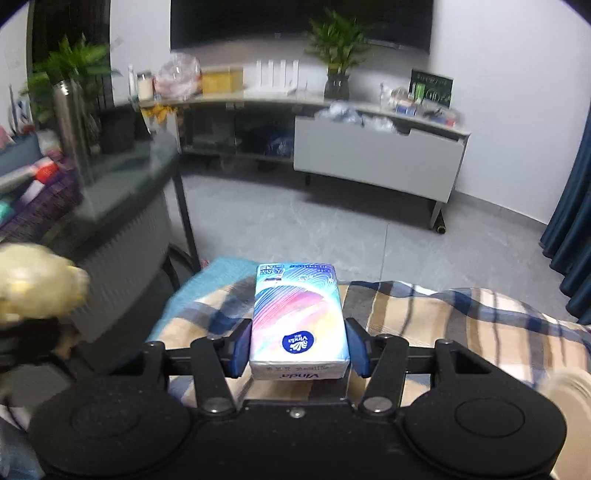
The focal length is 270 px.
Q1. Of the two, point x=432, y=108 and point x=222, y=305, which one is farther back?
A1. Point x=432, y=108

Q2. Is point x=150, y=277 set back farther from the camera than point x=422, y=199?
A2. No

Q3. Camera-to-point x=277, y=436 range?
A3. ~47mm

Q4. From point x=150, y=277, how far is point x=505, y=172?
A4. ~1479mm

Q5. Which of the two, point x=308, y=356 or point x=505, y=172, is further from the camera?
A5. Point x=505, y=172

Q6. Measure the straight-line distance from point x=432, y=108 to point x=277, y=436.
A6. ~1139mm

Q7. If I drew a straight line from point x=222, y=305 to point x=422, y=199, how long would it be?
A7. ~1222mm

